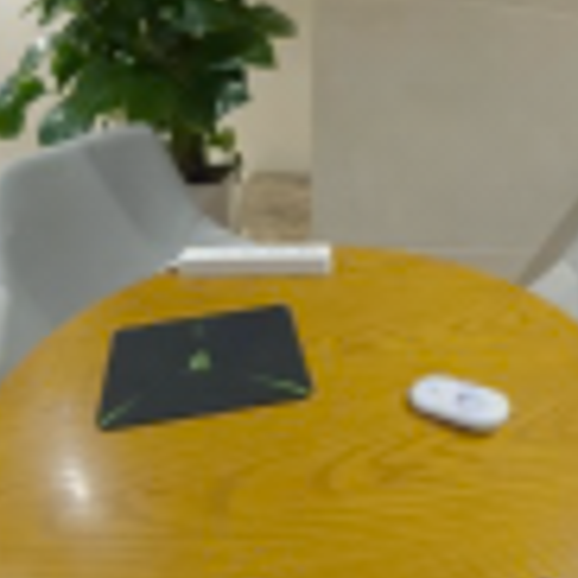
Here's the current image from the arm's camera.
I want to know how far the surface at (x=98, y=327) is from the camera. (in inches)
I'd say 30.0 in.
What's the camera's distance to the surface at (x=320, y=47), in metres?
Its depth is about 1.133 m.
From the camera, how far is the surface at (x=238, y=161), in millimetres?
Looks like 2210 mm.
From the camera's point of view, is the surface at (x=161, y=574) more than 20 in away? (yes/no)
No
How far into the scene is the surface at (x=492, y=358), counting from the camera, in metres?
The depth is 0.640 m.
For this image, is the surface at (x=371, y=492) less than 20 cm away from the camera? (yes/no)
No
